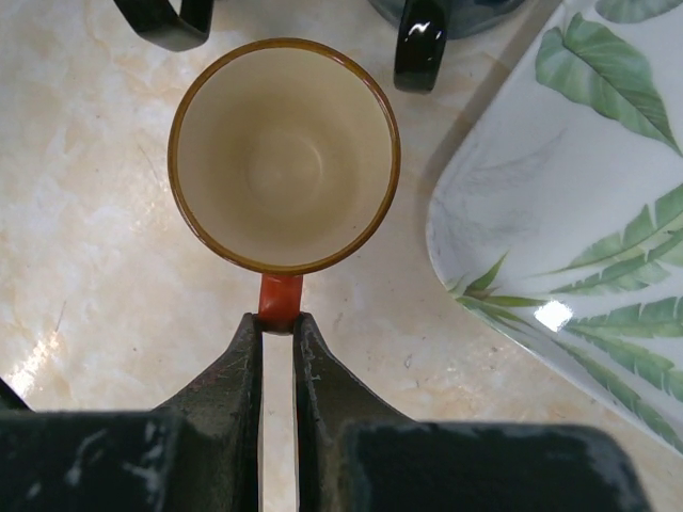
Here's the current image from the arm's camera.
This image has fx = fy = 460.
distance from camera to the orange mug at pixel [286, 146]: 0.135 m.
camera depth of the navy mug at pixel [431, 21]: 0.139 m.
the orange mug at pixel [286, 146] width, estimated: 0.062 m.
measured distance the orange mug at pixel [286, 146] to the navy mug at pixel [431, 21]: 0.059 m.
